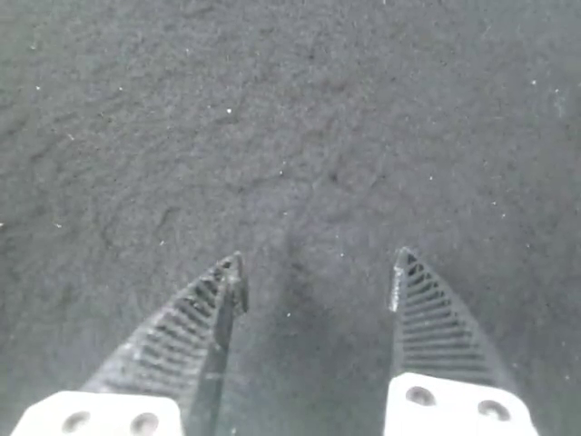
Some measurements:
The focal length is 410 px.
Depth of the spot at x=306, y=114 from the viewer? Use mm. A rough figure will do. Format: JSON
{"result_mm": 168}
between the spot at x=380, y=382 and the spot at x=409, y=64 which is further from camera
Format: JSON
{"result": "spot at x=409, y=64"}
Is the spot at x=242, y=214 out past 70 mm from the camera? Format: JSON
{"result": true}
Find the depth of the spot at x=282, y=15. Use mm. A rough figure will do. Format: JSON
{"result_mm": 178}
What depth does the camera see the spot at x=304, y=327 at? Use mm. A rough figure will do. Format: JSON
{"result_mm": 149}
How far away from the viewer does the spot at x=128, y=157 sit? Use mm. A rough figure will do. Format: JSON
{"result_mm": 161}
